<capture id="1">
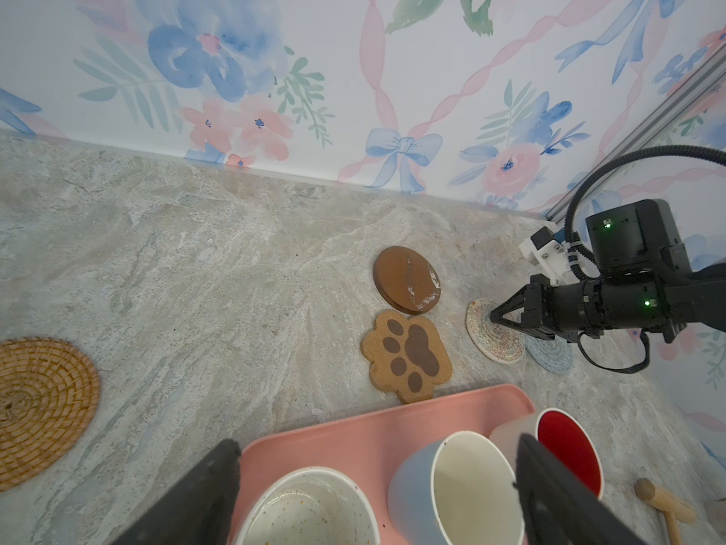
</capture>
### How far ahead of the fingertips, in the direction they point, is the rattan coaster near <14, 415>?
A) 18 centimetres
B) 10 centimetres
B

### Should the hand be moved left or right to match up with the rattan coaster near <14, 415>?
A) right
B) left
B

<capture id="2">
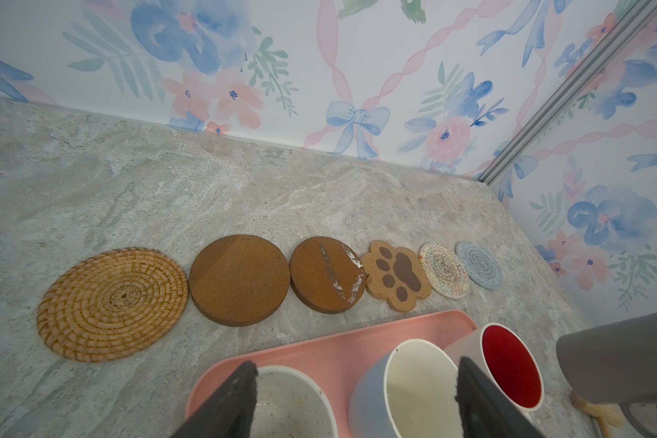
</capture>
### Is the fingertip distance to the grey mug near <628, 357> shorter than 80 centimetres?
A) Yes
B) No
A

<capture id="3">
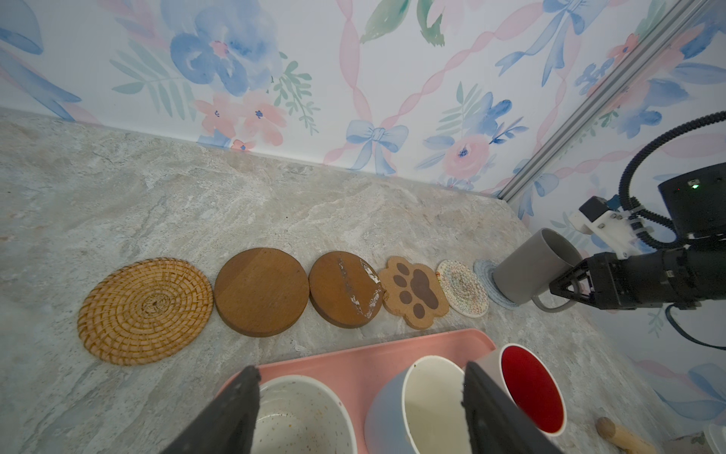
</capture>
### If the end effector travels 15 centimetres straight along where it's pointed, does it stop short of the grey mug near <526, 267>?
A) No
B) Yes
B

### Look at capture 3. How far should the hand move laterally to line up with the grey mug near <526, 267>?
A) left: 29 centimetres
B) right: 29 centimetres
B

